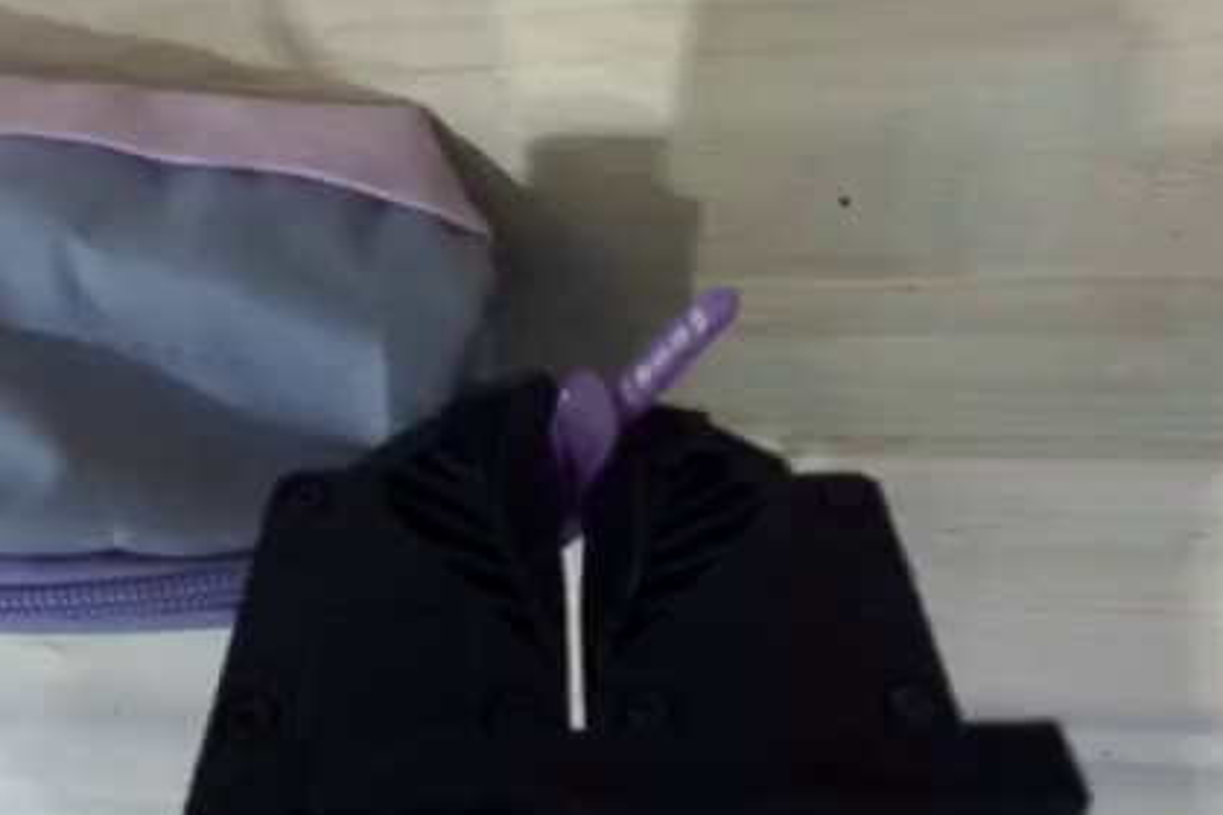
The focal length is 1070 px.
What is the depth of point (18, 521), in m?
0.192
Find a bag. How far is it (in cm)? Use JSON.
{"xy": [27, 308], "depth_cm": 20.0}
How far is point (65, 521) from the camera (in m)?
0.192
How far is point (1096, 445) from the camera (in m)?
0.231
